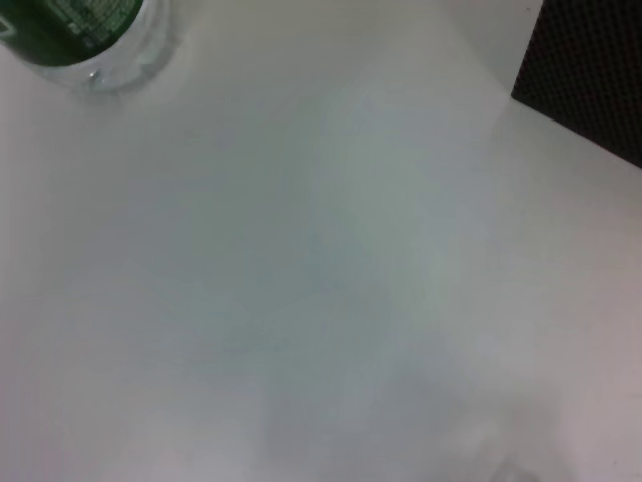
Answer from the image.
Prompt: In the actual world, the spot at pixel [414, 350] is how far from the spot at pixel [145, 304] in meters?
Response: Around 0.094 m

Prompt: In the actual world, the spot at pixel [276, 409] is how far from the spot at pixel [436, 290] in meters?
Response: Around 0.066 m

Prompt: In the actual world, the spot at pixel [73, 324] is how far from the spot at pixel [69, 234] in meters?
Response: Around 0.033 m

